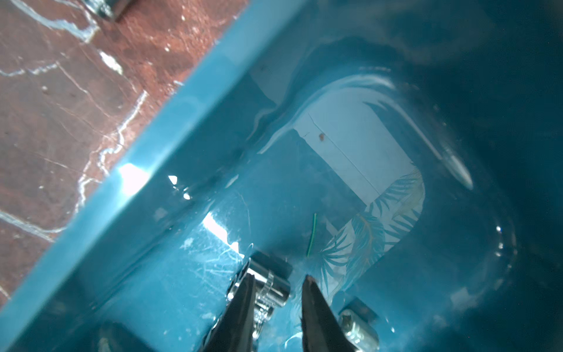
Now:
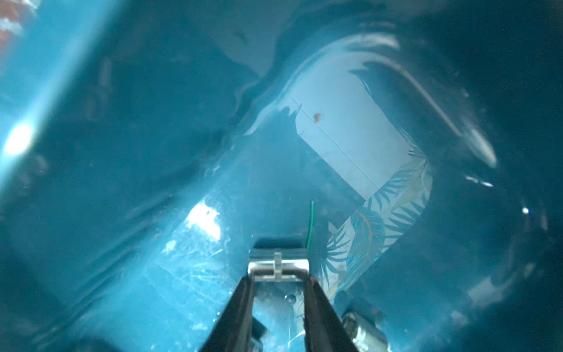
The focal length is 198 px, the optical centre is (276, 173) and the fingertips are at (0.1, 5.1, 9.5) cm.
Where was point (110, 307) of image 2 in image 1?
[132, 294]
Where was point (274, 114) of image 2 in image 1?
[285, 135]
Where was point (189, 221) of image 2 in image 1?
[206, 222]
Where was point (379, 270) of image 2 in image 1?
[375, 274]
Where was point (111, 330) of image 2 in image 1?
[130, 315]
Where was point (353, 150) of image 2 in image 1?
[358, 161]
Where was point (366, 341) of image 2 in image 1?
[360, 336]
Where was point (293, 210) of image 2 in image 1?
[297, 216]
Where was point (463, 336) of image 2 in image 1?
[443, 336]
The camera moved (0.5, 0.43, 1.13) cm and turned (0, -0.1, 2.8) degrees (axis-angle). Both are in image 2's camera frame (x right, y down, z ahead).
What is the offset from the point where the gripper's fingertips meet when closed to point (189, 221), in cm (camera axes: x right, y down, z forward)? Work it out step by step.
Match in image 1: (206, 222)
Lens distortion: small
Corrected for the turn = (206, 222) rotated by (0, 0.1, -2.8) degrees = (209, 225)
Shift in x = 209 − 189 = 20 px
Pixels from centre = 209 − 276 = -67 px
Depth = (focal length × move right − pixels from centre × move ahead) / shift = (198 × 0.5 − (-67) × 1.13) / 20 = (99 − (-75.71)) / 20 = 174.71 / 20 = 8.7 cm
Right of the camera = (x − centre x) × depth / focal length = (189 − 276) × 8.7 / 198 = -3.8 cm
Down from the camera = (y − centre y) × depth / focal length = (221 − 173) × 8.7 / 198 = 2.1 cm
Offset = (right, down, depth) − fingertips = (-3.8, 2.1, 8.7) − (0.1, 5.1, 9.5) = (-3.9, -3.0, -0.8) cm
If I closed now, would that point be between the fingertips? no
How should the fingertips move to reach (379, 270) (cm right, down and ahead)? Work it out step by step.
Match in image 1: (375, 274)
Lens distortion: small
Corrected for the turn = (375, 274) rotated by (0, 0.1, -2.8) degrees = (380, 269)
Shift in x = 380 − 379 = 1 px, too small to triangulate
Depth by eye ≈ 9.8 cm
Right of the camera ≈ 5.1 cm
Down from the camera ≈ 4.5 cm
Offset = (right, down, depth) − fingertips = (5.1, 4.5, 9.8) − (0.1, 5.1, 9.5) = (5.0, -0.6, 0.3) cm
If I closed now, would that point be between the fingertips? no
